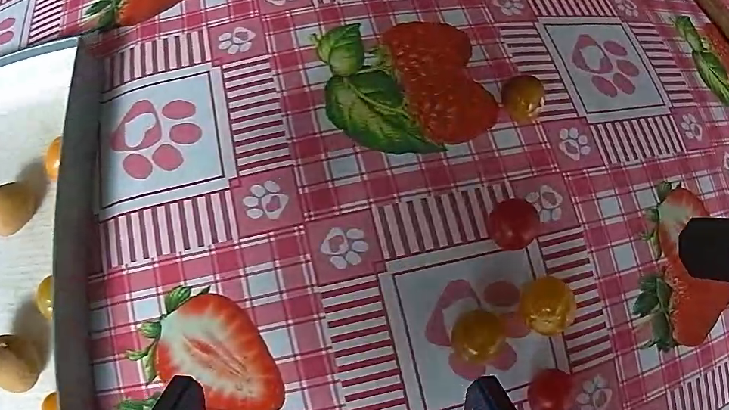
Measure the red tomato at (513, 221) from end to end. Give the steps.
Real size ~ 2.2 cm
Edge pixels: (513, 198), (513, 250)
Apparent size = 250 - 198 = 52 px
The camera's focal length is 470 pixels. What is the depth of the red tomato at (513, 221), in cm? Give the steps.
Distance from the camera = focal length * real size / apparent size = 470 * 2.2 / 52 = 19.9 cm
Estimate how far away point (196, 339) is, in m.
0.193
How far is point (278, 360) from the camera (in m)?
0.192
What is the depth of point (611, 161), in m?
0.212
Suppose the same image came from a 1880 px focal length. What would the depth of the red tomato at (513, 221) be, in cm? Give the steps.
Distance from the camera = focal length * real size / apparent size = 1880 * 2.2 / 52 = 79.5 cm
